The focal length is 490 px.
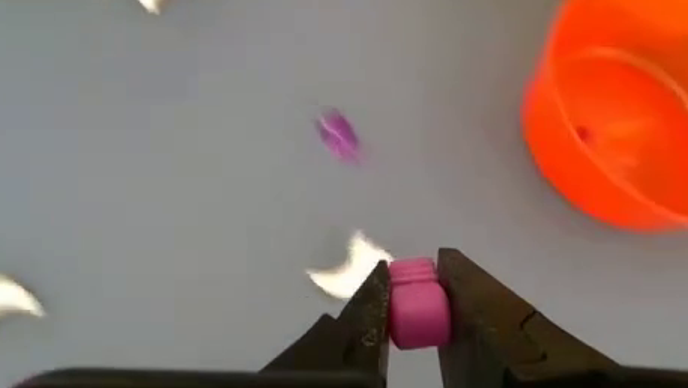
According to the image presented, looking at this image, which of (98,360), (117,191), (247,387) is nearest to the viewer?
(247,387)

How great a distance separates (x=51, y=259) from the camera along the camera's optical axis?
7.46 inches

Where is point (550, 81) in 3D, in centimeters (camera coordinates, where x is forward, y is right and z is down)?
(19.2, 8.2, -4.5)

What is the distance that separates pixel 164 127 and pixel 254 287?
8.1cm

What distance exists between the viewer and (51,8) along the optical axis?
225 mm

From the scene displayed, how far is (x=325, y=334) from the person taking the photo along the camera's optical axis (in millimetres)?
67

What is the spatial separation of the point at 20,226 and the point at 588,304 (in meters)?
0.236

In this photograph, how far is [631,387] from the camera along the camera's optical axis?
3.5 centimetres

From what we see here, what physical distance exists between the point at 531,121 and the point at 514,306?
0.543 feet

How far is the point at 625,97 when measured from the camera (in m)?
0.242

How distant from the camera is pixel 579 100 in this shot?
0.779ft

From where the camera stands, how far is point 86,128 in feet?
0.682

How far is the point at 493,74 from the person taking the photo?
0.240 metres

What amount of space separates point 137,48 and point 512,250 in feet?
0.631

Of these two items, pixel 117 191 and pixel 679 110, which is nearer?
pixel 117 191

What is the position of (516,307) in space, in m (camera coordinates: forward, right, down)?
(0.076, 0.027, 0.018)

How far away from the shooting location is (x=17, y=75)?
0.212 meters

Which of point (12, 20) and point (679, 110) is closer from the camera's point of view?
point (12, 20)

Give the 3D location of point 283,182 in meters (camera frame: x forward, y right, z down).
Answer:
(0.210, -0.026, -0.005)

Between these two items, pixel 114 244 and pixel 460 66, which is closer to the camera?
pixel 114 244

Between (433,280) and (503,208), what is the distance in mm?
140

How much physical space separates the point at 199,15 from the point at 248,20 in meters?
0.024

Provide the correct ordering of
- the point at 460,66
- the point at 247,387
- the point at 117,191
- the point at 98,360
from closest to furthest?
1. the point at 247,387
2. the point at 98,360
3. the point at 117,191
4. the point at 460,66
